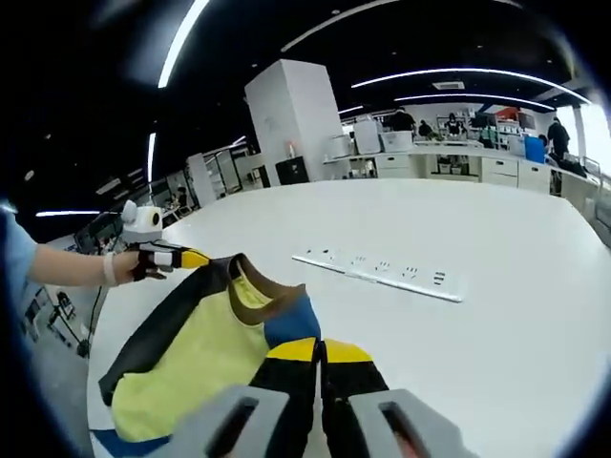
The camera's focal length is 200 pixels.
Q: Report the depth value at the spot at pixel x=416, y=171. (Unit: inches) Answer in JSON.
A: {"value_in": 77.7}
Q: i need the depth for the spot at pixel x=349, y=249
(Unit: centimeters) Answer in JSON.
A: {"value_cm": 35.4}
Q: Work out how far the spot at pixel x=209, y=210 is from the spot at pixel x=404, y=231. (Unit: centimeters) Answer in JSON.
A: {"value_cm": 131.5}
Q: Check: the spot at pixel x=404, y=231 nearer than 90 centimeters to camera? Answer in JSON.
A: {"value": true}
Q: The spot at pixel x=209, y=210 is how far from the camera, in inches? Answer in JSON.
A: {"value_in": 50.0}
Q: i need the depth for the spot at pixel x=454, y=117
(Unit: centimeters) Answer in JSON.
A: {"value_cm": 348.1}
